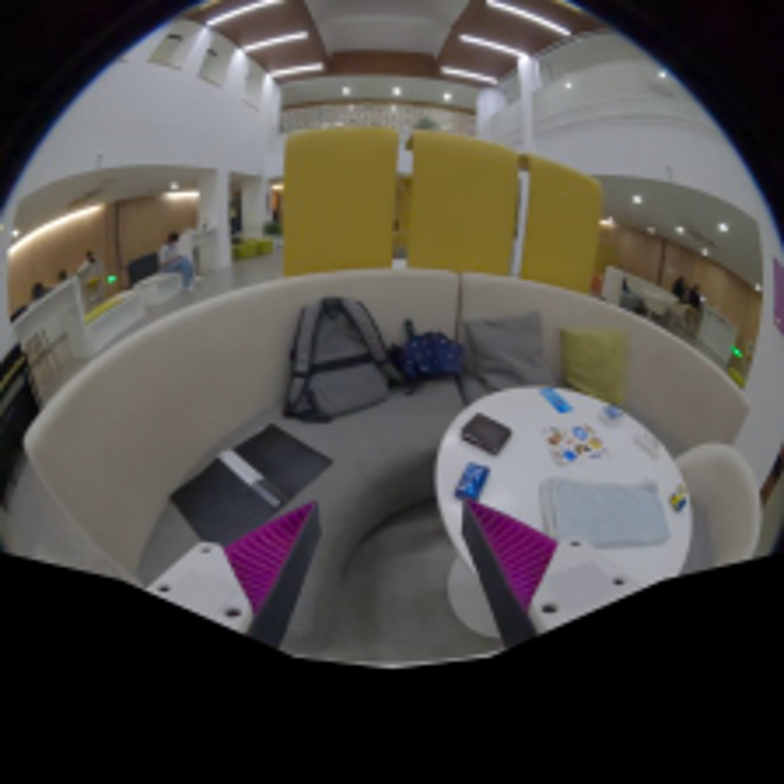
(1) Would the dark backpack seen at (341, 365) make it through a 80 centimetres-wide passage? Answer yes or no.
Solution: Yes
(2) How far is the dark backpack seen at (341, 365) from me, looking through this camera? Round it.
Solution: About 120 centimetres
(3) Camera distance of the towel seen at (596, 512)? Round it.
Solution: About 53 centimetres
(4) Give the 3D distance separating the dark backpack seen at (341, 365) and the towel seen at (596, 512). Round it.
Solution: About 101 centimetres
